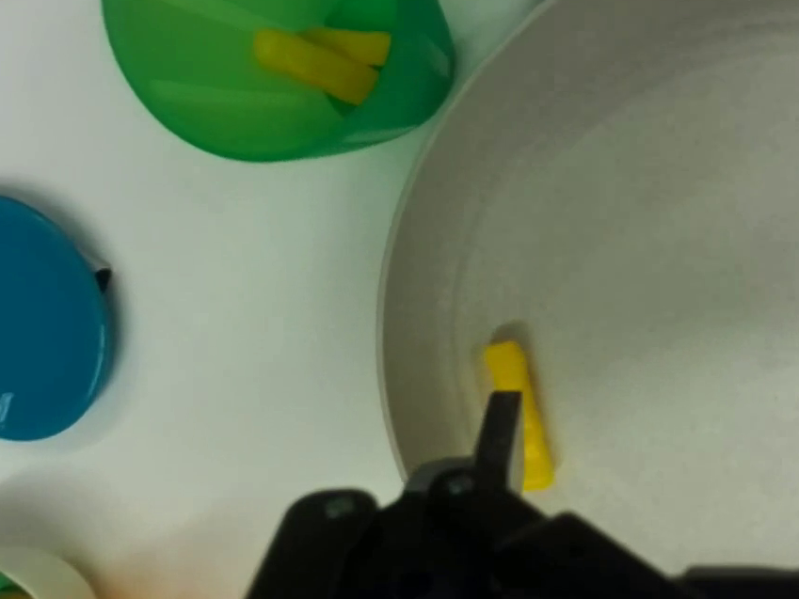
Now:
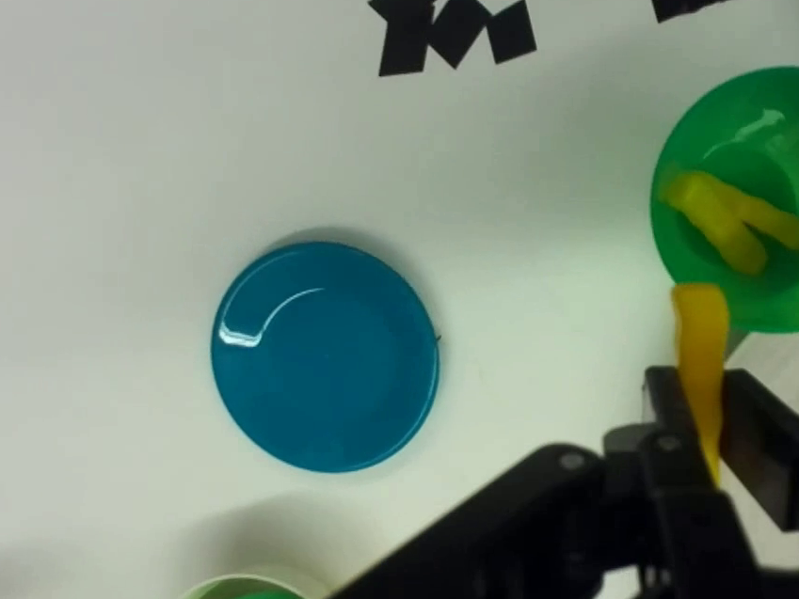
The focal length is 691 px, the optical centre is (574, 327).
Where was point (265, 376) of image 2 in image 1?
out of view
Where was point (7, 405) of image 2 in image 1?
out of view
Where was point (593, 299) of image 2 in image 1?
[245, 191]
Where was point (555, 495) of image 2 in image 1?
on the gripper
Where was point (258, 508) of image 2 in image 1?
[1, 493]
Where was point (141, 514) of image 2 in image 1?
out of view
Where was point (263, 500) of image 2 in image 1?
[4, 484]
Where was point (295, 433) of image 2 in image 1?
[0, 406]
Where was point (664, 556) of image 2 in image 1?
on the gripper
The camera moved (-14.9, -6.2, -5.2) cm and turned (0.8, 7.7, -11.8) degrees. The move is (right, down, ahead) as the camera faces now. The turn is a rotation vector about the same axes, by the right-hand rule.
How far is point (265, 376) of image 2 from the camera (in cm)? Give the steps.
In image 1: out of view, so can't triangulate
Estimated depth ≈ 29.6 cm
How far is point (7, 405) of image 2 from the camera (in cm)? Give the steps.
In image 1: out of view, so can't triangulate
Estimated depth ≈ 31.3 cm
